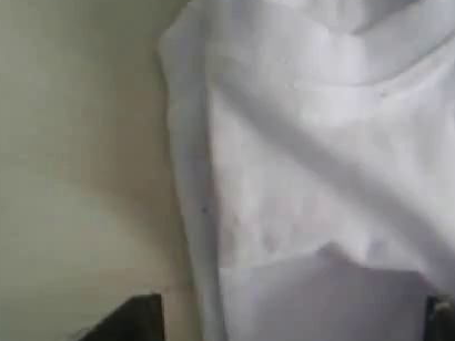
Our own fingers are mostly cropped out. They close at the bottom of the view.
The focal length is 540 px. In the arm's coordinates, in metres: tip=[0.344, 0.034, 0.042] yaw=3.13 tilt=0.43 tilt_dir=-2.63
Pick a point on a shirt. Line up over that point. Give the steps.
Shirt: pixel (383, 148)
Going straight down, the gripper lands at: (244, 279)
Gap right in the picture ≈ 0.042 m
Gap up in the picture ≈ 0.037 m
Picture right, in the arm's axes = (cos(yaw), sin(yaw)) = (cos(3.13), sin(3.13)) = (-1.000, 0.012)
Picture up, in the arm's axes = (-sin(yaw), cos(yaw)) = (-0.012, -1.000)
Move = gap right * picture right + gap up * picture up = 0.042 * (-1.000, 0.012) + 0.037 * (-0.012, -1.000) = (-0.042, -0.036) m
New position = tip + move = (0.344, 0.034) + (-0.042, -0.036) = (0.302, -0.002) m
Length of the move = sqrt((-0.042)^2 + (-0.036)^2) = 0.055 m
Lined up before moving (within 0.02 m)? 0.055 >= 0.02, so no
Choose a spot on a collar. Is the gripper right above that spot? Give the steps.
Collar: pixel (427, 27)
Going straight down, the gripper lands at: (244, 279)
Gap right in the picture ≈ 0.059 m
Gap up in the picture ≈ 0.074 m
Picture right, in the arm's axes = (cos(yaw), sin(yaw)) = (cos(3.13), sin(3.13)) = (-1.000, 0.012)
Picture up, in the arm's axes = (-sin(yaw), cos(yaw)) = (-0.012, -1.000)
Move = gap right * picture right + gap up * picture up = 0.059 * (-1.000, 0.012) + 0.074 * (-0.012, -1.000) = (-0.060, -0.073) m
New position = tip + move = (0.344, 0.034) + (-0.060, -0.073) = (0.284, -0.039) m
Length of the move = sqrt((-0.060)^2 + (-0.073)^2) = 0.094 m
Lined up (within 0.02 m)? 0.094 >= 0.02, so no
